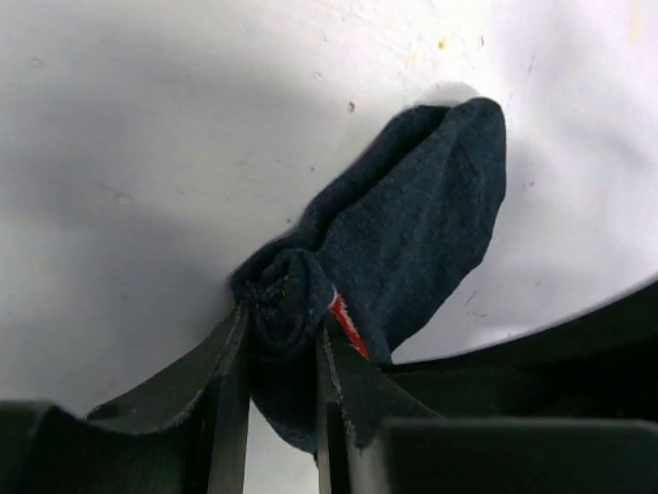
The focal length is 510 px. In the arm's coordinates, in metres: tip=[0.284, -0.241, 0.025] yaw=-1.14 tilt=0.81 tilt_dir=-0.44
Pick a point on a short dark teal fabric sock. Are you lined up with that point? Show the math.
Short dark teal fabric sock: at (390, 238)
Going straight down, the gripper lands at: (255, 298)
Gap right in the image ~ 0.048 m
Gap up in the image ~ 0.013 m
Image right, in the arm's axes = (cos(yaw), sin(yaw)) = (cos(-1.14), sin(-1.14)) = (0.418, -0.909)
Image up, in the arm's axes = (-sin(yaw), cos(yaw)) = (0.909, 0.418)
Move = gap right * image right + gap up * image up = 0.048 * (0.418, -0.909) + 0.013 * (0.909, 0.418) = (0.032, -0.038) m
Goal = tip + move = (0.284, -0.241) + (0.032, -0.038) = (0.316, -0.279) m
Distance to move = sqrt(0.032**2 + (-0.038)**2) = 0.050 m
Lined up (within 0.02 m)? 0.050 >= 0.02, so no
